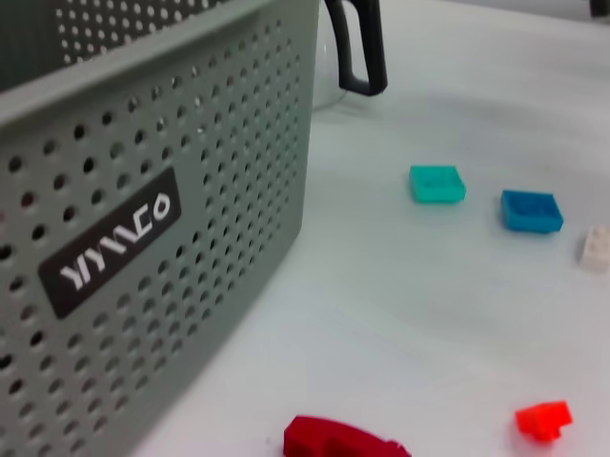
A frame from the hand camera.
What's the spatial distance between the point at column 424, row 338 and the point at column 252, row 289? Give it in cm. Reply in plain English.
The estimated distance from the point at column 252, row 289 to the point at column 424, row 338 is 9.0cm.
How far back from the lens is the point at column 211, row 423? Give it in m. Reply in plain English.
Along the camera's viewing axis, the point at column 211, row 423 is 0.249m out.
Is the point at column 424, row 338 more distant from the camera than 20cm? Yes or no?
yes
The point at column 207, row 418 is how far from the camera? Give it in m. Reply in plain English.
The z-distance from the camera to the point at column 207, row 418 is 0.251m.
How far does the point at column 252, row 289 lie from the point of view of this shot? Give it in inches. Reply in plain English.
The point at column 252, row 289 has a depth from the camera of 11.4in.
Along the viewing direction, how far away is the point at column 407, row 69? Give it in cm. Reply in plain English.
Measured from the camera, the point at column 407, row 69 is 59.6cm away.
